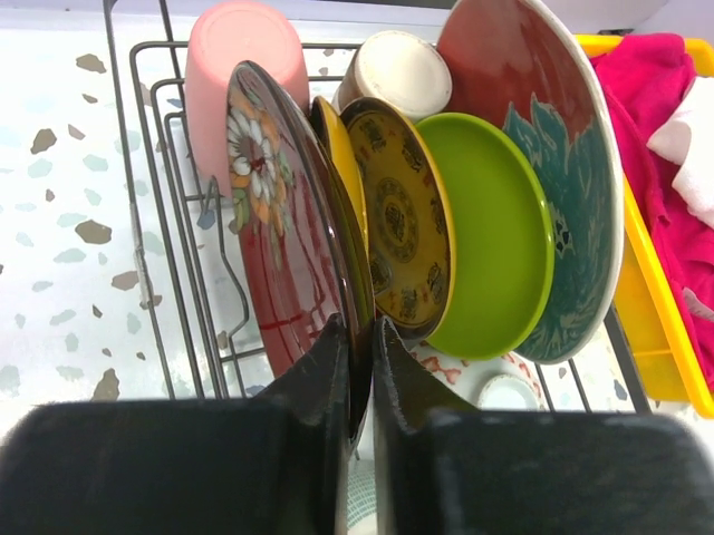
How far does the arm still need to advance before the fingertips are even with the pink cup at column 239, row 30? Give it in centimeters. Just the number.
14.4
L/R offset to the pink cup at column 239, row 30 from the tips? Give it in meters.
left 0.060
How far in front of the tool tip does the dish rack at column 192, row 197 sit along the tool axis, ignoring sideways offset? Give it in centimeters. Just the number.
16.0
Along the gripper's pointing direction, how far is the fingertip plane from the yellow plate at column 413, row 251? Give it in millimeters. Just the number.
103
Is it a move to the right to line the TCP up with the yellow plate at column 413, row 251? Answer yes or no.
yes
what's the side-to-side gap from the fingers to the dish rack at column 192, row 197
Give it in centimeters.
left 12.3
